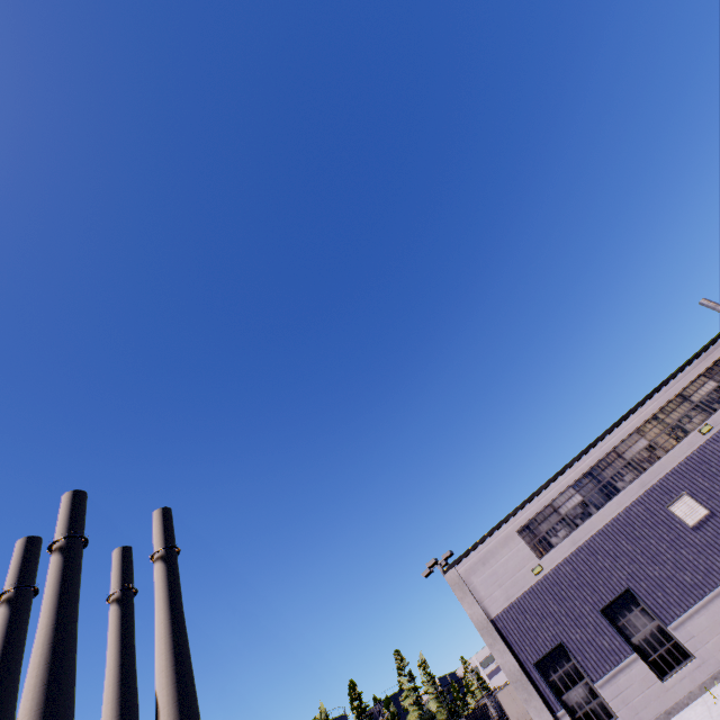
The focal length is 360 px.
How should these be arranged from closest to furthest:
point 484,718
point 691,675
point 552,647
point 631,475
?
point 691,675, point 552,647, point 631,475, point 484,718

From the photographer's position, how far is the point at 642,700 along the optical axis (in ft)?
42.3

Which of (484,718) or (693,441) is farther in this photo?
(484,718)

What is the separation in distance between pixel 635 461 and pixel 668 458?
1217 mm

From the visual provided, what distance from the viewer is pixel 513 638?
615 inches

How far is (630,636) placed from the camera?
13.9m

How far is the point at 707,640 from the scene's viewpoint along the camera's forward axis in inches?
503

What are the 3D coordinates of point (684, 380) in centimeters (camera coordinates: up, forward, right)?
(-96, 1667, 1503)

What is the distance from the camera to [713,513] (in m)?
14.2

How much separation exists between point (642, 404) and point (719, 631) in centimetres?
869

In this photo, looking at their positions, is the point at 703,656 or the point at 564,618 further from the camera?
the point at 564,618

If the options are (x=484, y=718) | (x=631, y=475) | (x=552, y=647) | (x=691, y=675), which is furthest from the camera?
(x=484, y=718)

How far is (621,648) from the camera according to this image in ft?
45.2

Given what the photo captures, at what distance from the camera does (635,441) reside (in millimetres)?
16703

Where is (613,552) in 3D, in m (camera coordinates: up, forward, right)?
(-8.14, 15.18, 10.70)

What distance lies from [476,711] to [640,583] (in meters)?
71.3

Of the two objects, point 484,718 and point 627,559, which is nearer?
point 627,559

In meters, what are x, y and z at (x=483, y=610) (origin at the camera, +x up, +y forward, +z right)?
(-11.55, 16.61, 5.68)

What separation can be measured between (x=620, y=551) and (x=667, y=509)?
262cm

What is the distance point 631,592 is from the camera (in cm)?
1438

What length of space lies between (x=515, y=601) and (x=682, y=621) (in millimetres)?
5801

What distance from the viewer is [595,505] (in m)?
16.4

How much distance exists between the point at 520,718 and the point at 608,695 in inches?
1007
